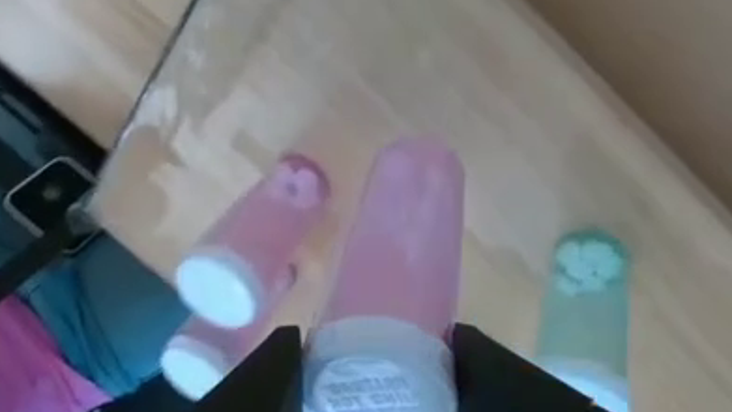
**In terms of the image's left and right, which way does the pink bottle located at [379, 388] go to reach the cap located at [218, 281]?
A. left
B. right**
A. left

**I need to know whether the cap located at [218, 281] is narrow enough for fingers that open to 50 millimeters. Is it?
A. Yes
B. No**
A. Yes

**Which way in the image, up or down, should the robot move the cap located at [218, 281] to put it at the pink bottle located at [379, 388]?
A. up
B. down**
B. down

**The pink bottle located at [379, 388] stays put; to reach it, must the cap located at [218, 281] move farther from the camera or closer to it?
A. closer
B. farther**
A. closer

